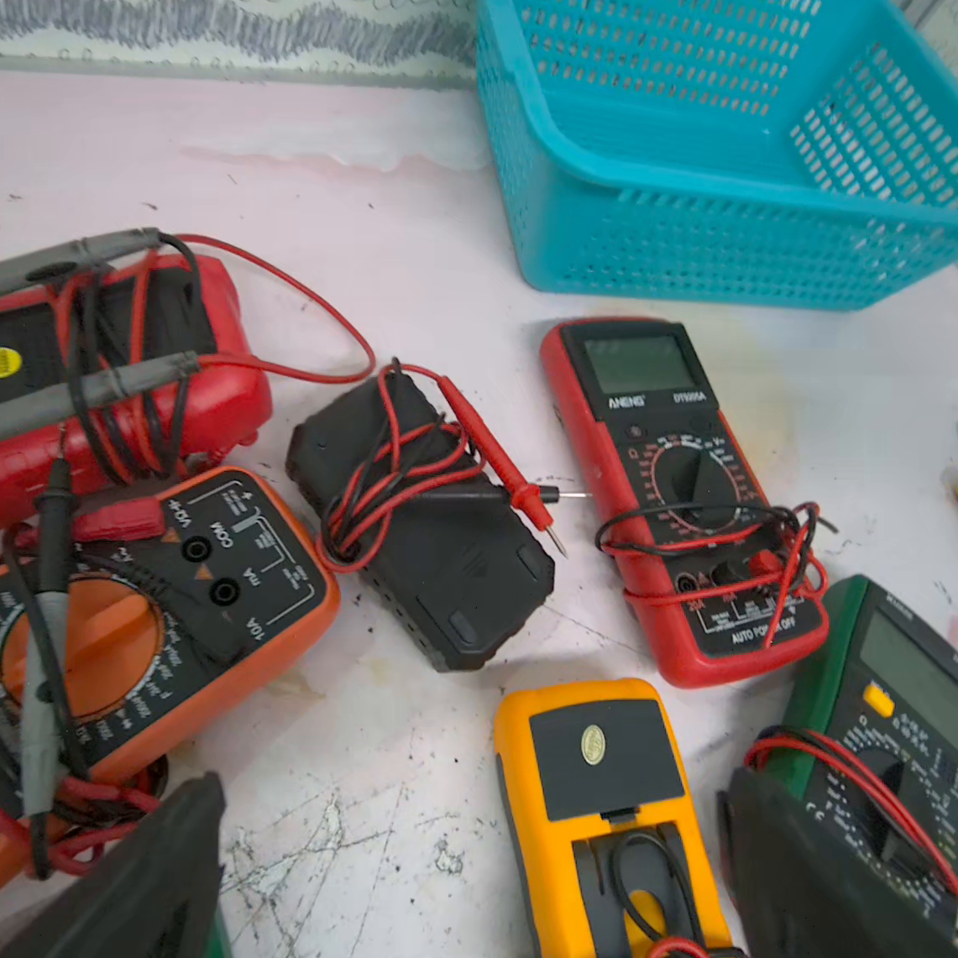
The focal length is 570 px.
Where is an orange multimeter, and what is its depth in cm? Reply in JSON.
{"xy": [619, 883], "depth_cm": 19.4}
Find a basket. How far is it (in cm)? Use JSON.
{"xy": [759, 152], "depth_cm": 49.5}
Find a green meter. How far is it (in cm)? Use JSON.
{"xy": [893, 694], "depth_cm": 26.7}
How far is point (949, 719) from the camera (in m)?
0.270
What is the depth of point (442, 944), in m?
0.205
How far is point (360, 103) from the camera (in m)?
0.394
